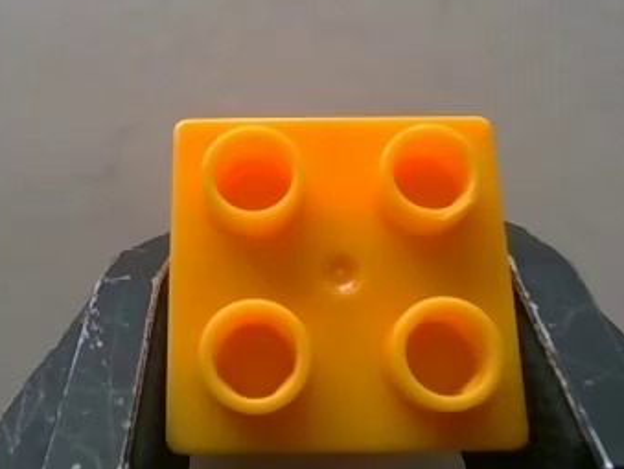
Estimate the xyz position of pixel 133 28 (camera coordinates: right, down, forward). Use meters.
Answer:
(-0.030, -0.034, 0.118)

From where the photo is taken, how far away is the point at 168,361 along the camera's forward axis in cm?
7.2

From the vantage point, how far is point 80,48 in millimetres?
116

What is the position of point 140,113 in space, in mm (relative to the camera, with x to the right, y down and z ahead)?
(-27, -19, 113)

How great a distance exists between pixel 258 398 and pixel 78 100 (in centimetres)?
6.6

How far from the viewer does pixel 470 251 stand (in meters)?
0.08

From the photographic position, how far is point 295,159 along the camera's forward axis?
0.07 metres

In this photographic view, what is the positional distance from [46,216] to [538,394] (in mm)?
71

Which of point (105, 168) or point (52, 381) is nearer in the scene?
point (52, 381)

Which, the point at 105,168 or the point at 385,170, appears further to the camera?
the point at 105,168

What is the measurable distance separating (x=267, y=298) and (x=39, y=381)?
2.4 cm

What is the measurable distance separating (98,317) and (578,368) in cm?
4.8

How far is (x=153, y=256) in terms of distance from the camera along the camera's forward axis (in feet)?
0.29

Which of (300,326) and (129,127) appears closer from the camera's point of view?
(300,326)

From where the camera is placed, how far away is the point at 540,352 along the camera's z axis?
0.07 metres

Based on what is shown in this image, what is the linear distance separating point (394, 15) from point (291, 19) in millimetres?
18

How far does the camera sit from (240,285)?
0.07m

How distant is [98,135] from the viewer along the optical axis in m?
0.11

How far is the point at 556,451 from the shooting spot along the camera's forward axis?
0.07 metres

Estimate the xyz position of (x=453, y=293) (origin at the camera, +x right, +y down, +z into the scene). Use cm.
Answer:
(1.4, 0.6, 7.6)
